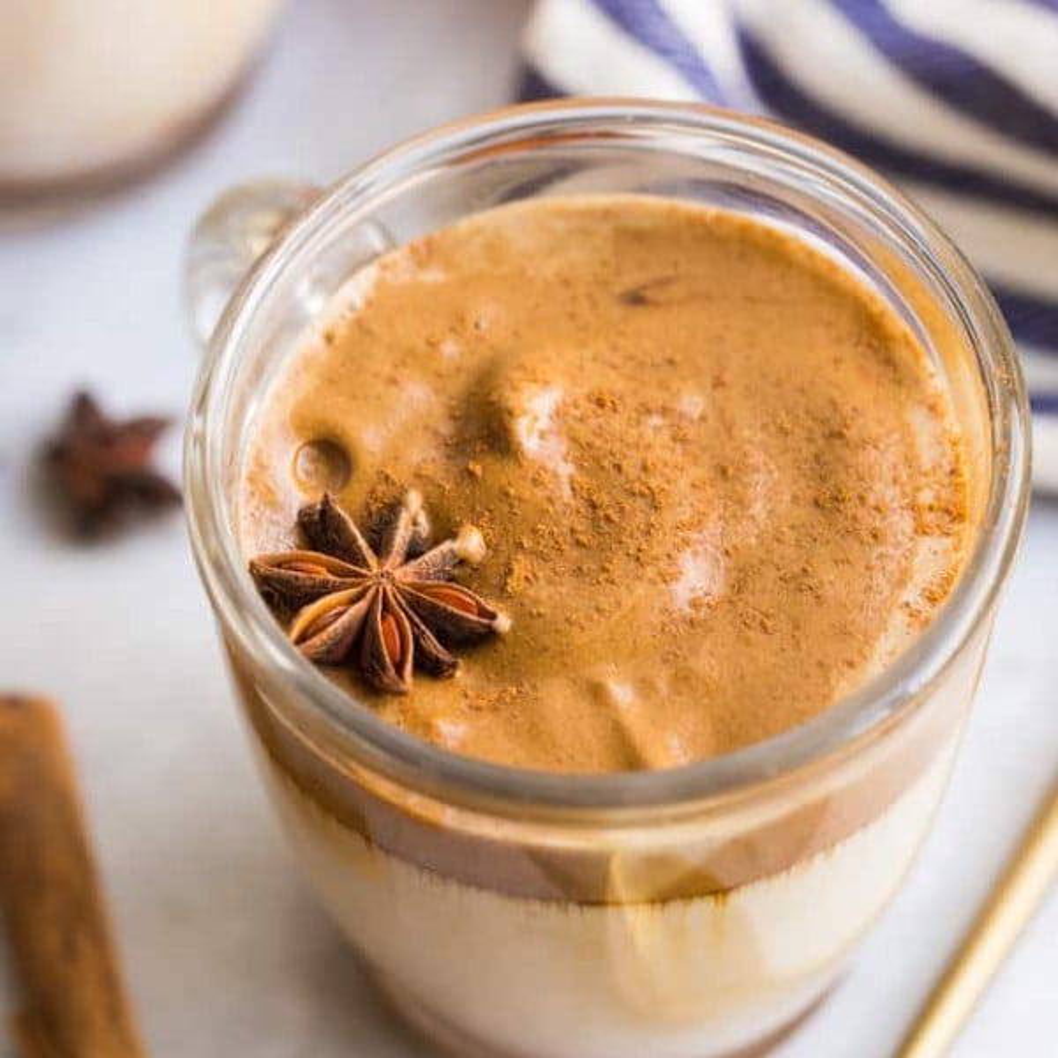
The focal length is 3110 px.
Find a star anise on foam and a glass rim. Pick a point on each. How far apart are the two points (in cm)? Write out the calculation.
Star anise on foam: at (378, 595), depth ≈ 31.5 cm
Glass rim: at (630, 783), depth ≈ 28.3 cm
Gap in the image plane ≈ 3.0 cm
Depth gap = 31.5 − 28.3 = 3.2 cm
Distance = √(gap in the image plane² + depth gap²) = √(3.0² + 3.2²) = 4.4 cm
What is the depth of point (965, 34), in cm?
39.5
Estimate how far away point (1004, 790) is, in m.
0.38
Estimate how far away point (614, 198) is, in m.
0.35
